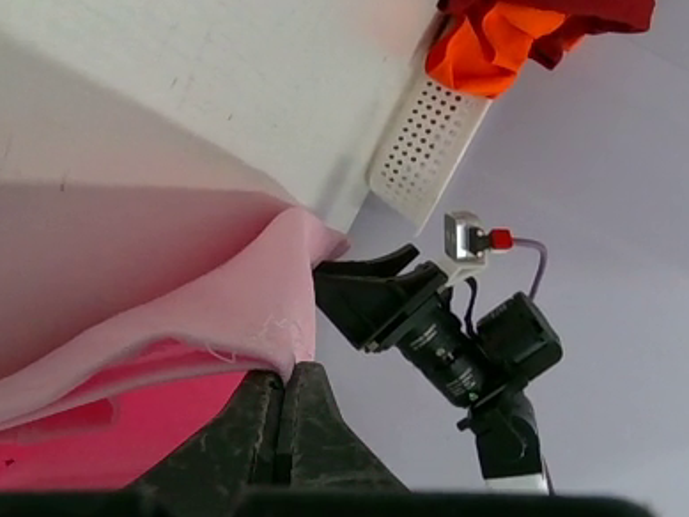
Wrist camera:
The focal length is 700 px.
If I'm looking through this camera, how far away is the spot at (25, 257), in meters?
0.193 m.
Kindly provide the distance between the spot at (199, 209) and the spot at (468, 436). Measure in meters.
0.800 m.
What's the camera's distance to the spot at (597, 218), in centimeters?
98.2 cm.
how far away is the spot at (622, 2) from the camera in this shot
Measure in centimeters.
75.2 cm.
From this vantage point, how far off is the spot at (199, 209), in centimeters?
31.8 cm.
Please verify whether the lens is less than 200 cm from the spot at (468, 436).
Yes.
